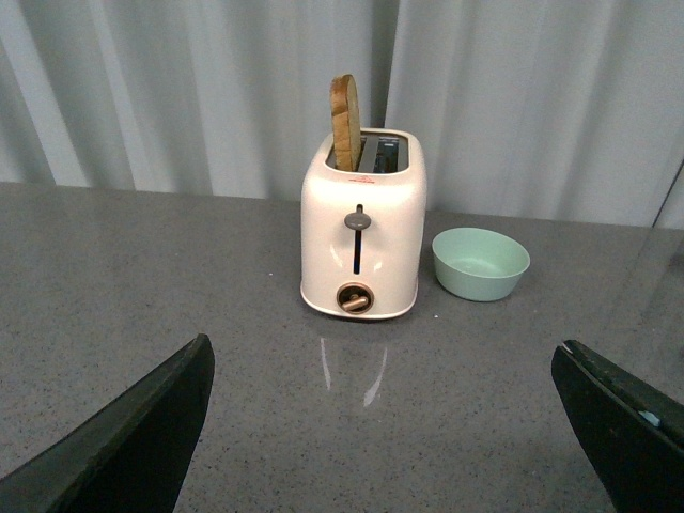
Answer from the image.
I'd like to know which is nearer the camera: point (x=242, y=424) or point (x=552, y=333).
a. point (x=242, y=424) b. point (x=552, y=333)

a.

Along the viewing direction, how far away is point (x=342, y=433)?
a. 0.112 m b. 0.361 m c. 0.201 m

b.

What is the direct line distance between point (x=524, y=420) and point (x=65, y=160)?
a. 0.390 m b. 3.638 m c. 0.820 m d. 1.727 m

c.

